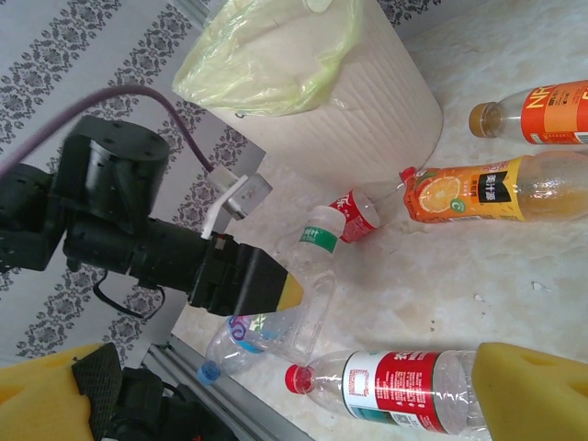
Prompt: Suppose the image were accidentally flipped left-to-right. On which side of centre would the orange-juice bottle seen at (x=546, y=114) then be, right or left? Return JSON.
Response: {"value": "left"}

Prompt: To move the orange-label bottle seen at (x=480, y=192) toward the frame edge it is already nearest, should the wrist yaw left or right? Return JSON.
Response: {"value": "left"}

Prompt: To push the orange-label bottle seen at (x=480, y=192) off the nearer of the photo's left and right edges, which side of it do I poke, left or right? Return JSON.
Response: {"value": "left"}

